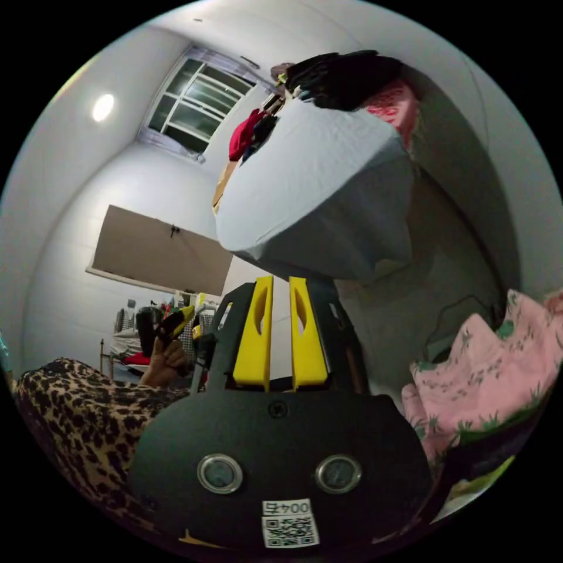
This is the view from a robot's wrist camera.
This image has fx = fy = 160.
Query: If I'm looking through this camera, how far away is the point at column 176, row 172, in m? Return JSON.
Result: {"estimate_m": 2.485}
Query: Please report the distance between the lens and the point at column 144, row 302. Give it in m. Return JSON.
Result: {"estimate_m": 1.716}
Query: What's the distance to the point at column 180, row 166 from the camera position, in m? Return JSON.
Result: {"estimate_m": 2.574}
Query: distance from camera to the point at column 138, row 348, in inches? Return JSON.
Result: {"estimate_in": 44.5}
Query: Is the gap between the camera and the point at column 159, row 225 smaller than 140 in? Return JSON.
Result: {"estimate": true}
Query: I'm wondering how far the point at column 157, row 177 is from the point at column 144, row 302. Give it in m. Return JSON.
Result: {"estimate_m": 2.400}
